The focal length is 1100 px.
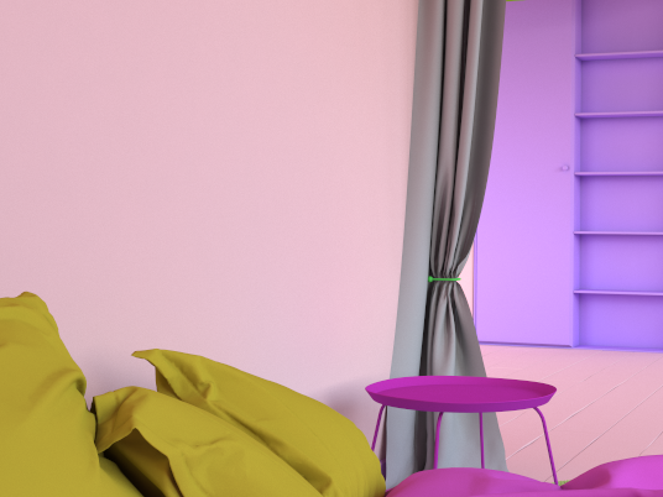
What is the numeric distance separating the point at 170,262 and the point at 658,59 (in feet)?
21.7

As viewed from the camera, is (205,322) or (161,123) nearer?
(161,123)

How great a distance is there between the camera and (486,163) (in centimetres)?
419

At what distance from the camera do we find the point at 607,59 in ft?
28.4

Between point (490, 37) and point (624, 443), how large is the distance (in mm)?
1915

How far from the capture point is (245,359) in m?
3.13

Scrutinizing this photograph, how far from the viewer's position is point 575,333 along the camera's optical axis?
28.5ft

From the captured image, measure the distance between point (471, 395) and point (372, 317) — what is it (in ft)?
1.93

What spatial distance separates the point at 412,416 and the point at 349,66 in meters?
1.32

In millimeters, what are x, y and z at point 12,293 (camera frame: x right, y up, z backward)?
(-641, -90, -2306)

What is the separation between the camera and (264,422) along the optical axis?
232cm

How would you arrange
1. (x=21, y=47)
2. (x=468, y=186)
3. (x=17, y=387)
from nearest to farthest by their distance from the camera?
(x=17, y=387) → (x=21, y=47) → (x=468, y=186)

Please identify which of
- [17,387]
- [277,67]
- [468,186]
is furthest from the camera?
[468,186]

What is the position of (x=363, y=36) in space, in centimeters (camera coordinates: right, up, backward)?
(11, 74, -379)

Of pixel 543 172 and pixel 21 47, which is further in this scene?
pixel 543 172

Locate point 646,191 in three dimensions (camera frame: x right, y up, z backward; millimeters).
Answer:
(2506, 456, -8542)

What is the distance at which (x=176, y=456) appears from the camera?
1.82m

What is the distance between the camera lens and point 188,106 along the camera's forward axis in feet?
9.35

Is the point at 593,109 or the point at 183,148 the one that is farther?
the point at 593,109

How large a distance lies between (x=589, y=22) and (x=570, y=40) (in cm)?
32

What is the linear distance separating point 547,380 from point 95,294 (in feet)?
15.6

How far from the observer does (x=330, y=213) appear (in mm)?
3596

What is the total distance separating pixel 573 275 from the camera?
859 centimetres
